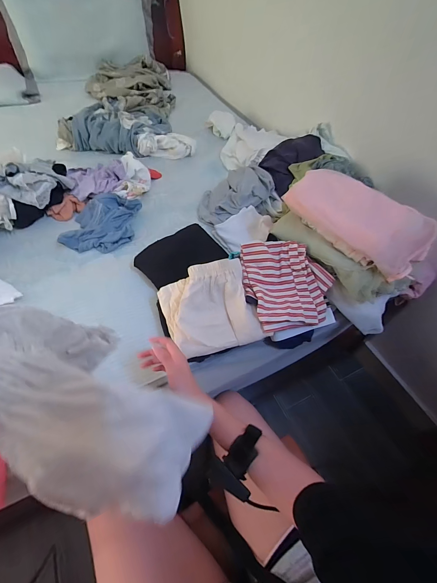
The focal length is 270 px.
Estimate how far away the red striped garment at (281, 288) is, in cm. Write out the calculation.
Edge pixels: (242, 280), (334, 280)
Actual size ~ 21.5 cm
Apparent size = 334 - 242 = 92 px
Depth = focal length * actual size / apparent size = 270 * 21.5 / 92 = 63.1 cm
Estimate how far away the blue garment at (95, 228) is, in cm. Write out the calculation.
Edge pixels: (58, 236), (134, 235)
Actual size ~ 22.7 cm
Apparent size = sqrt((134 - 58)**2 + (236 - 235)**2) = 76 px
Depth = focal length * actual size / apparent size = 270 * 22.7 / 76 = 80.6 cm
